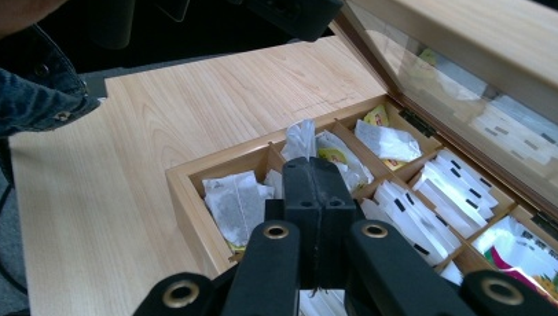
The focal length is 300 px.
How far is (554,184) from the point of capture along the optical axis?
0.18 meters

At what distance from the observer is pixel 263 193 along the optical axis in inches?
8.89

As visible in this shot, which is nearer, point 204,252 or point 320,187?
point 320,187

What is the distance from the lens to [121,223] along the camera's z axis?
9.95 inches

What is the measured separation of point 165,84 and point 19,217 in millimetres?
213

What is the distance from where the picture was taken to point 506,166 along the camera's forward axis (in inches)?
8.63

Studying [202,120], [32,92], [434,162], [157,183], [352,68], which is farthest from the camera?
[352,68]

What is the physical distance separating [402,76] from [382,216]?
113 millimetres

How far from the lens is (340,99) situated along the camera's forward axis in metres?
0.41

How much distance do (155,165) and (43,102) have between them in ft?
0.43

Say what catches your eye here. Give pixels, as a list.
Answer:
- tea bag (300, 140)

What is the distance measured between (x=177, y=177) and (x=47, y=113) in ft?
0.29

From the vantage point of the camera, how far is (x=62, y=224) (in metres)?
0.25

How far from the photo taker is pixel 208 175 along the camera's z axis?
0.696 feet

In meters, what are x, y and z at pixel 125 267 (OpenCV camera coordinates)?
(-0.118, 0.085, 0.229)

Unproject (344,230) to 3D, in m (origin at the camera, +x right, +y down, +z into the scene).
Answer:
(0.017, 0.019, 0.079)

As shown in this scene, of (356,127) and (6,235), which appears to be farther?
(6,235)

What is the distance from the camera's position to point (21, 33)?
0.578 ft
